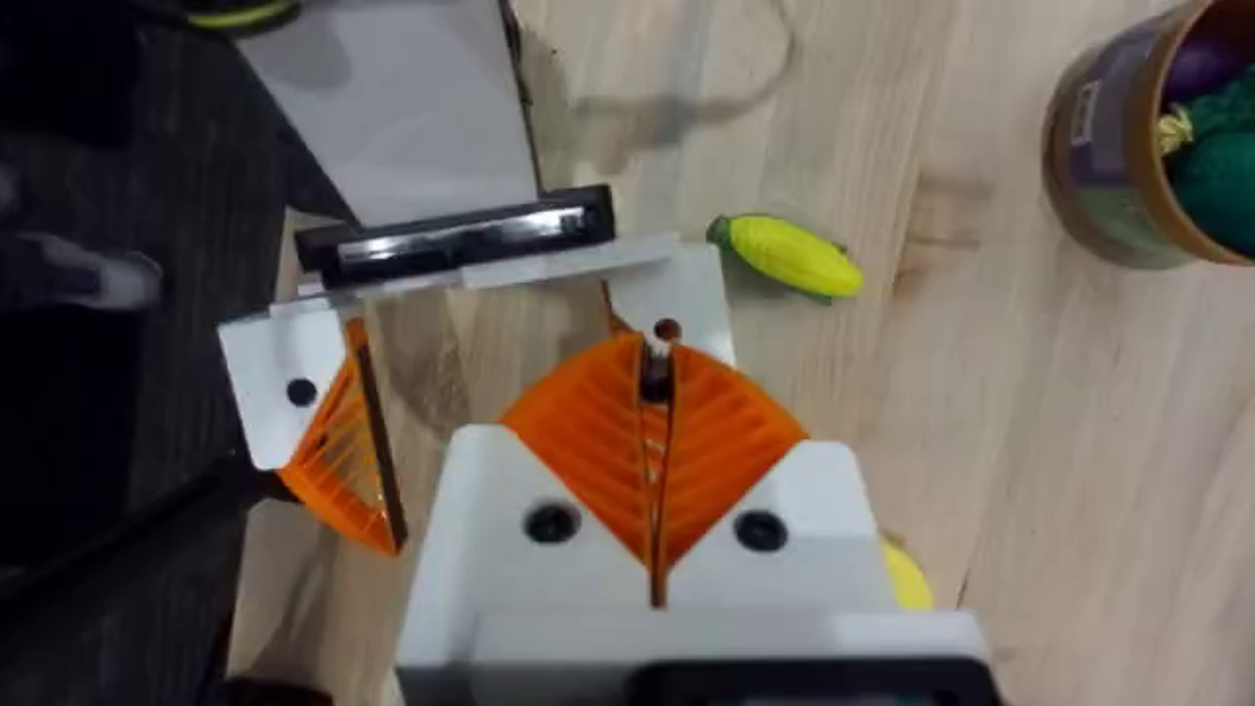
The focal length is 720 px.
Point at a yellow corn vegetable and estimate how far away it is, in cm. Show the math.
Position in the image: (804, 261)
Edge pixels: (719, 218), (859, 289)
Apparent size = √((859 - 719)² + (289 - 218)²) = 157 px
Actual size ≈ 9.0 cm
Depth = focal length · actual size / apparent size = 720 · 9.0 / 157 = 41.3 cm
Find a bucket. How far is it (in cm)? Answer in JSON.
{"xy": [1108, 187], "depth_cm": 37.0}
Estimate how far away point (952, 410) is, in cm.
44.3
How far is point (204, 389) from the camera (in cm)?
129.2
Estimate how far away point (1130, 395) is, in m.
0.45
